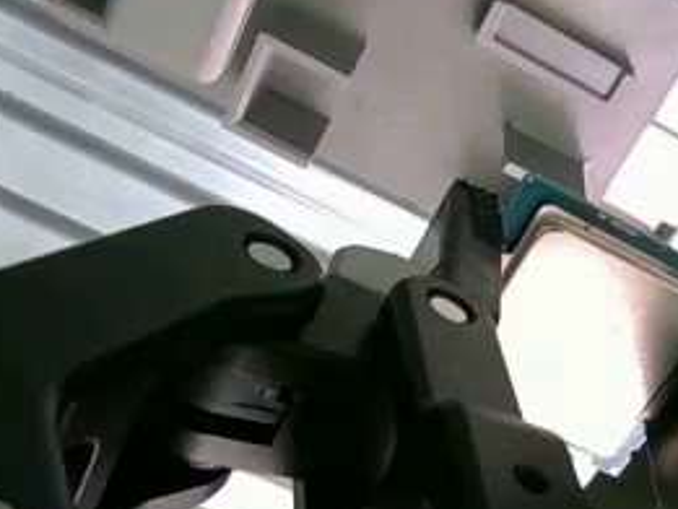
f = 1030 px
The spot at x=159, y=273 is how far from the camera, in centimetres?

I'd estimate 10.0 centimetres.

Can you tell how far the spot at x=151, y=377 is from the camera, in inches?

Its depth is about 3.7 inches.

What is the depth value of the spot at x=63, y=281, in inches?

Depth: 3.7 inches.

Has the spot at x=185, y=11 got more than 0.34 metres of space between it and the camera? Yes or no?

no

